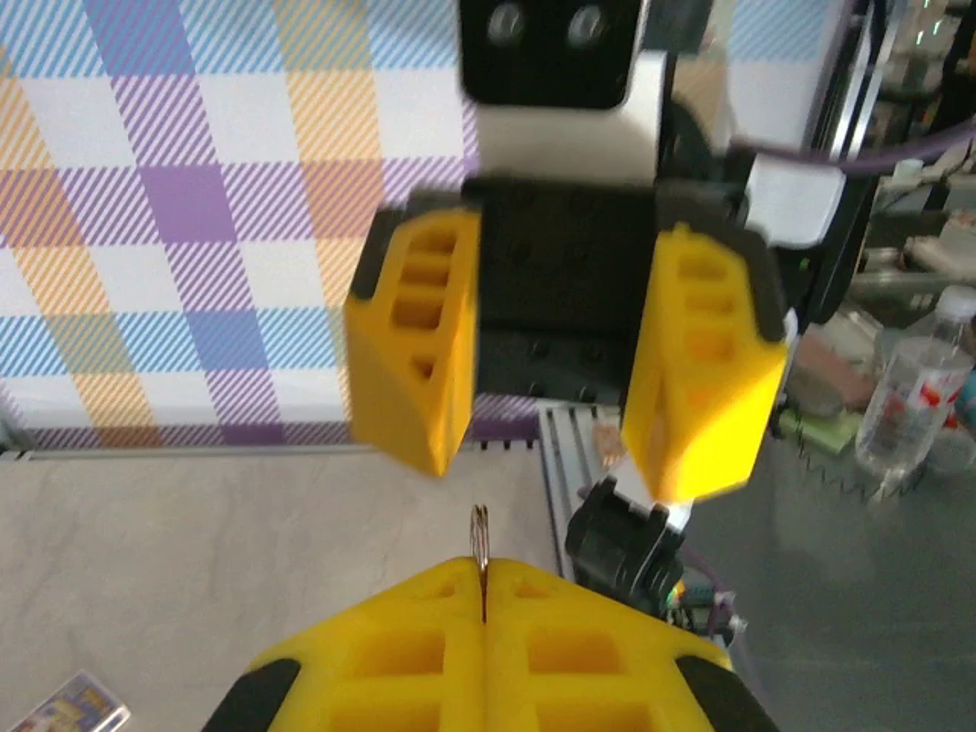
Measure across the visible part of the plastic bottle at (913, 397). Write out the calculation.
Actual span ~ 22.9 cm
Endpoints: (876, 473), (968, 289)
Span in pixels = sqrt((968 - 876)**2 + (473 - 289)**2) = 206 px
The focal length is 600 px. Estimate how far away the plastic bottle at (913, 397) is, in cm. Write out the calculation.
Distance from the camera = focal length * actual span / span in pixels = 600 * 22.9 / 206 = 66.7 cm
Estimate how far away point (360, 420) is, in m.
0.127
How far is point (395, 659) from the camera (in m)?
0.074
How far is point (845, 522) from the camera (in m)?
0.643
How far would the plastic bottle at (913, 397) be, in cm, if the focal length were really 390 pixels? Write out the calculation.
Distance from the camera = focal length * actual span / span in pixels = 390 * 22.9 / 206 = 43.4 cm
